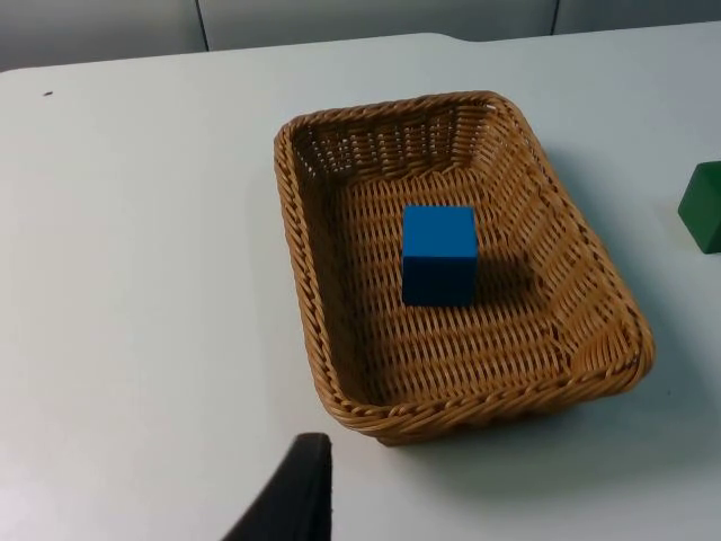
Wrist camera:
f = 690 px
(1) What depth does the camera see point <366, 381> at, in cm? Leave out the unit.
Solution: 45.7
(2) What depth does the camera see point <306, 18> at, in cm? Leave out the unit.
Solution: 80.4
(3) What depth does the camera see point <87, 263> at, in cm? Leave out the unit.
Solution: 55.8
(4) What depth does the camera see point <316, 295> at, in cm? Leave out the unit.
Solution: 43.5
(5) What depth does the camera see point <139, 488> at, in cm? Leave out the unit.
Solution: 42.9
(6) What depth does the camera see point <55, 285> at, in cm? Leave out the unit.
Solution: 54.3
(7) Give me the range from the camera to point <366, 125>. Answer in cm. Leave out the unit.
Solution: 57.4
